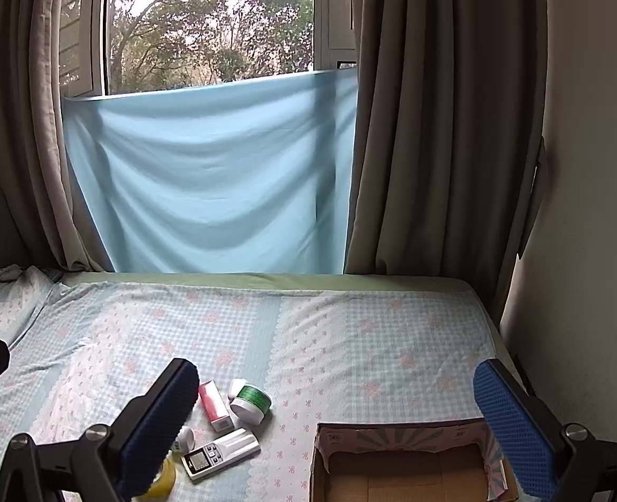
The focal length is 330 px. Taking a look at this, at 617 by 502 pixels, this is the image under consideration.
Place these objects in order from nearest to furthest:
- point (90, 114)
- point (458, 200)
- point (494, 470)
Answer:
point (494, 470) < point (458, 200) < point (90, 114)

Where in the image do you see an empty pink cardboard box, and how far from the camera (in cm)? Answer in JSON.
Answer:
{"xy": [408, 477], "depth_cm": 45.7}

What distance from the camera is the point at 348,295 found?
92.4 cm

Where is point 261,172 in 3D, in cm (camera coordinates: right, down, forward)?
(-17.0, -27.7, 112.7)

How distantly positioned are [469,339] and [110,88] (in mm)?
1537

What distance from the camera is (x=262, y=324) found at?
0.850 metres

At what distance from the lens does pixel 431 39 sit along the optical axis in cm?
68.5

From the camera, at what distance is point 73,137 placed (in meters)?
1.067

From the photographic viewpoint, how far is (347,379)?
0.677 meters

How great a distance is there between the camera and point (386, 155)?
0.861 m

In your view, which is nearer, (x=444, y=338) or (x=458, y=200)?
(x=444, y=338)

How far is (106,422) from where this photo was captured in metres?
0.563

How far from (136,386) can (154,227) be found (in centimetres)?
76.3

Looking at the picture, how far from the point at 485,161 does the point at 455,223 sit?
22.4 centimetres

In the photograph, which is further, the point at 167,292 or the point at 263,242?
the point at 263,242

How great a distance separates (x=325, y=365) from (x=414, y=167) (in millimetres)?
581

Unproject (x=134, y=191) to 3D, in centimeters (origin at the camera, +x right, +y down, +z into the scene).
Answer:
(-71.6, -24.9, 119.0)

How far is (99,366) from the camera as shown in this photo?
709 millimetres
